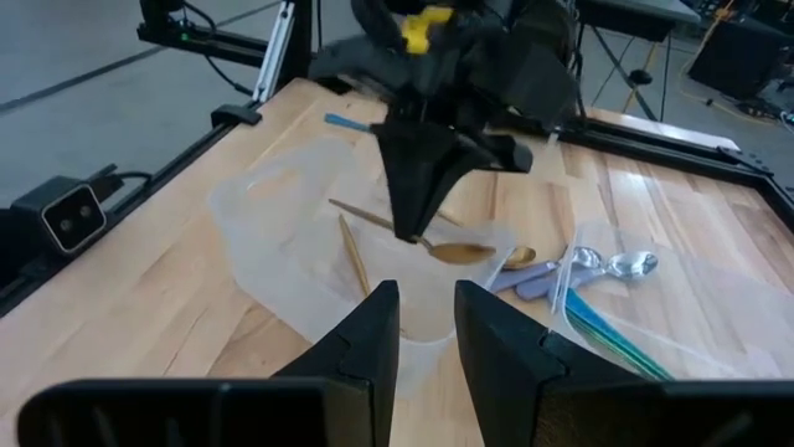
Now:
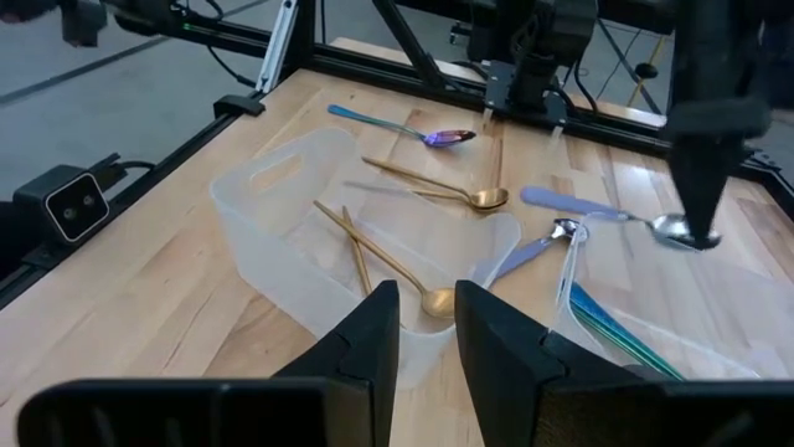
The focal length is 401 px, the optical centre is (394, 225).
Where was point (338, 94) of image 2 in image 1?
[334, 103]
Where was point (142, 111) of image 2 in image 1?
[139, 119]
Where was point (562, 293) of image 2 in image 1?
[558, 299]
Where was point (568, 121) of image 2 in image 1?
[564, 128]
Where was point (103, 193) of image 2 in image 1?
[100, 203]
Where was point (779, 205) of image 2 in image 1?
[773, 210]
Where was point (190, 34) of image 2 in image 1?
[187, 44]
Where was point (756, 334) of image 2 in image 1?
[752, 340]
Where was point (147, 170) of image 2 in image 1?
[144, 180]
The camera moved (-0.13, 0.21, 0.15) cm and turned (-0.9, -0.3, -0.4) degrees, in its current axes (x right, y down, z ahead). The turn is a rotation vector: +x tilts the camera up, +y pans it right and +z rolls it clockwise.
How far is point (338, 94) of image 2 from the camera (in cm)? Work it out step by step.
Match in image 1: (334, 103)
Lens distortion: small
With the camera's turn undone = (334, 103) rotated by (0.9, 0.3, 0.4) degrees = (337, 96)
Parallax in y = 96 - 94 = 2 px, too small to triangulate
Depth ≈ 61.1 cm
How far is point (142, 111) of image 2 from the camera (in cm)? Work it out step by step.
Match in image 1: (139, 119)
Lens distortion: small
With the camera's turn undone = (139, 119) rotated by (0.9, 0.3, 0.4) degrees = (142, 111)
Parallax in x = 142 - 142 = 0 px, too small to triangulate
Depth ≈ 205.9 cm
